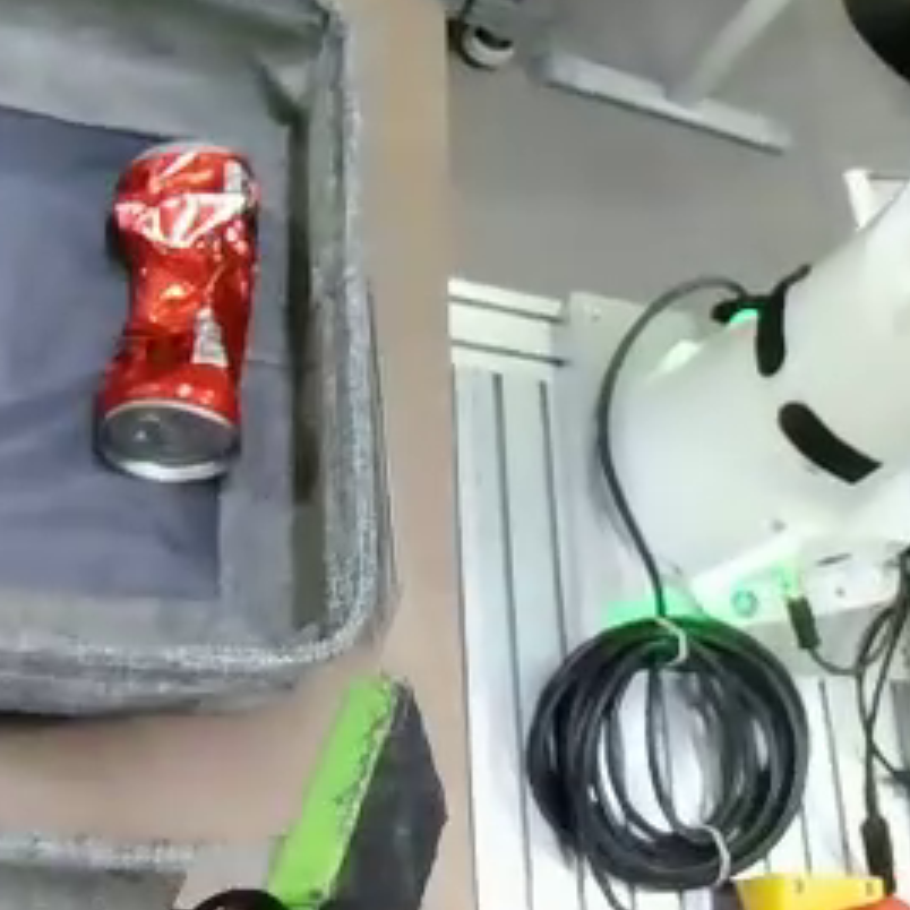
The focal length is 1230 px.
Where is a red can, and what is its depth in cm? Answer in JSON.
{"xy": [174, 354], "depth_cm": 41.1}
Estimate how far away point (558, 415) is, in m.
0.718
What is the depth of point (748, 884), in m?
0.593
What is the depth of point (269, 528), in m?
0.446
